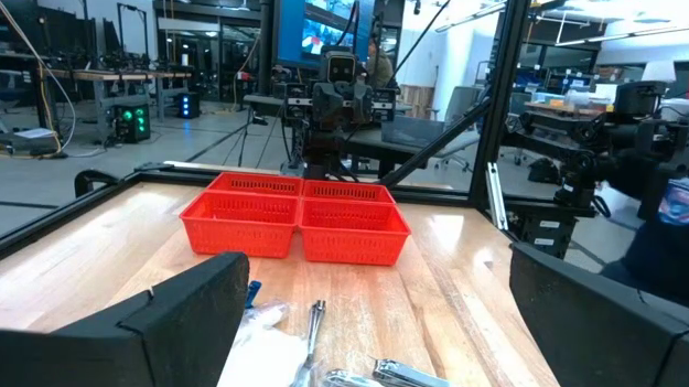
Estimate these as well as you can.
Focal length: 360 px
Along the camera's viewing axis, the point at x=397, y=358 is 0.3 metres out.
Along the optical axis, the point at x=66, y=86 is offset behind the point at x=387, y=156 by 2.8 metres.
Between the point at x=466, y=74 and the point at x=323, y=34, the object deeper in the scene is the point at x=466, y=74.
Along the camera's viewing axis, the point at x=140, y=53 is 4.7 metres out.
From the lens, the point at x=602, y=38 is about 4.5 metres away.
